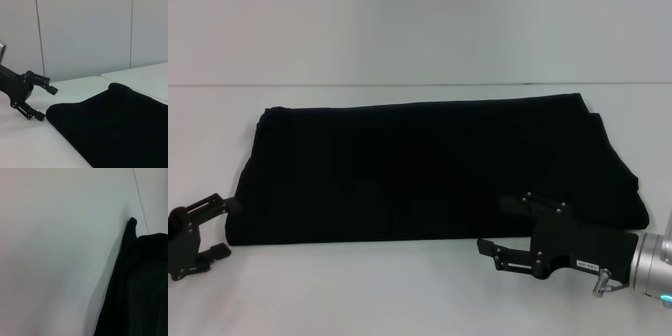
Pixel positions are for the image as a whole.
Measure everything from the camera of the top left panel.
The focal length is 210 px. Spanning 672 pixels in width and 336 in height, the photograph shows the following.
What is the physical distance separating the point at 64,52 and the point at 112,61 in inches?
8.71

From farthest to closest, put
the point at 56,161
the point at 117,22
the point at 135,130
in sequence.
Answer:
the point at 117,22, the point at 135,130, the point at 56,161

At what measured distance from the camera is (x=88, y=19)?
797 mm

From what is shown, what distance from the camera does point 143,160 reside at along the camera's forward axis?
1.053 ft

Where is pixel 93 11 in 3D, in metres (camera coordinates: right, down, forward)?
(0.036, -0.272, 0.796)

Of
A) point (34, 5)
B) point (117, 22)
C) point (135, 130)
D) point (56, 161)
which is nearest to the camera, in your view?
point (56, 161)

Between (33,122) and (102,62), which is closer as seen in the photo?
(33,122)

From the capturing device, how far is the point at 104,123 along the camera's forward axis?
1.419 ft

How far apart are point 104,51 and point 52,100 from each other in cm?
37.7

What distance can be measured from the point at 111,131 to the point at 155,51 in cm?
70.4

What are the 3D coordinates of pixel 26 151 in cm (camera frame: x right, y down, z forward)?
(-9.5, 11.2, 35.9)

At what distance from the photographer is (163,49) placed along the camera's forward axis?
1.010m

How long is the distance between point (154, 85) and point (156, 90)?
5.2cm

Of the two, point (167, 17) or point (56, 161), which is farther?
point (167, 17)

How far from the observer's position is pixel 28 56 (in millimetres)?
744

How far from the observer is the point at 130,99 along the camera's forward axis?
52.8cm

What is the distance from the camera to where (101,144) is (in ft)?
1.186

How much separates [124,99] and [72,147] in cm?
21.7

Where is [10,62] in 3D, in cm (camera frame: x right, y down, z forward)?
(-24.5, -7.3, 72.5)

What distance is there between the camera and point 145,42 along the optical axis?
95.3 cm

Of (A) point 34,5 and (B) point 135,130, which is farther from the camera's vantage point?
(A) point 34,5

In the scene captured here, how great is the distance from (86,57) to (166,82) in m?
0.314

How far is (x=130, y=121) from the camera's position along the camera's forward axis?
0.434m
